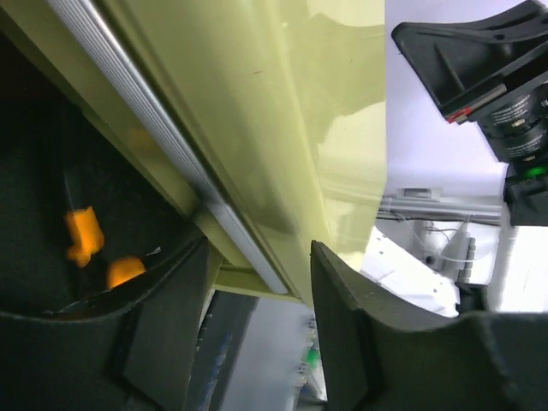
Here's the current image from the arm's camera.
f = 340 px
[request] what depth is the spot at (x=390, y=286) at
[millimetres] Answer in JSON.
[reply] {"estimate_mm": 494}
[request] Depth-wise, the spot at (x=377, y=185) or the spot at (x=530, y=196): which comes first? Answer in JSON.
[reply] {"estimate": "spot at (x=377, y=185)"}
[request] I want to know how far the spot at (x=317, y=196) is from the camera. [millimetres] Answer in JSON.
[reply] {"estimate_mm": 150}
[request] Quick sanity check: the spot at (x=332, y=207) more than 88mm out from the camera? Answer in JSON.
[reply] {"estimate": true}
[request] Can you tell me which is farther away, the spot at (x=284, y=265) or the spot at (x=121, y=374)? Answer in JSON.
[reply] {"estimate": "spot at (x=284, y=265)"}
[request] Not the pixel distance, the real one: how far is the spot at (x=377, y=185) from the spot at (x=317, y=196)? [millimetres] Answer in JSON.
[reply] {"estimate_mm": 144}
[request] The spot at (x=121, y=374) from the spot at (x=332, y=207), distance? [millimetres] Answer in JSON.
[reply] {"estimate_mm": 130}
